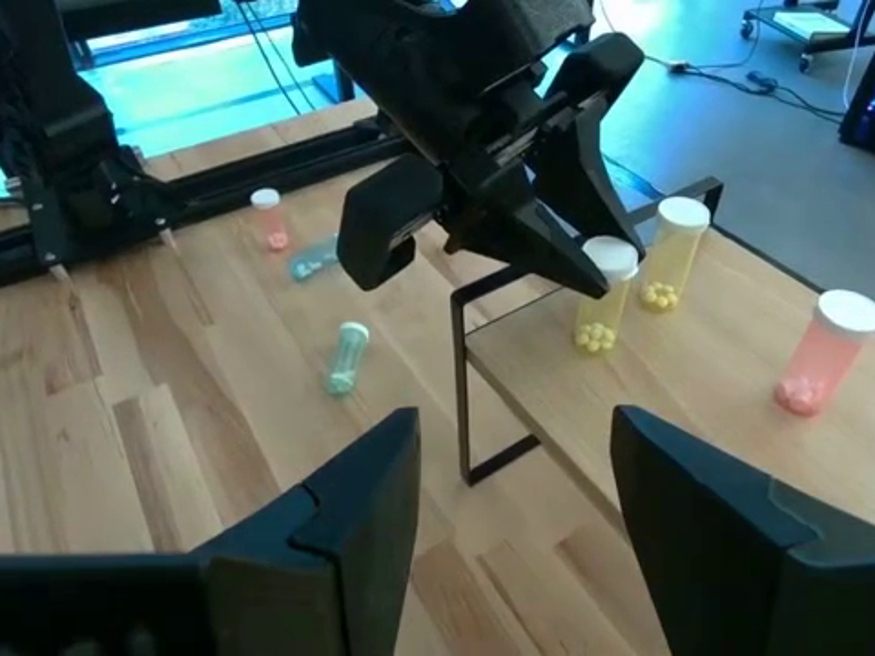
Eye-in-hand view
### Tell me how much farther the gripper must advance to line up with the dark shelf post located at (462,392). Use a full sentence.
Along where the gripper points, the separation between its tips and the dark shelf post located at (462,392) is 22.1cm.

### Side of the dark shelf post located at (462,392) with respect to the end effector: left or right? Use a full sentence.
In this image, the dark shelf post located at (462,392) sits on the gripper's left.

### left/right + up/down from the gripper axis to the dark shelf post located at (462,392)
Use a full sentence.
The alignment correction needed for the dark shelf post located at (462,392) in the tool frame is 1.6cm to the left and 10.4cm down.

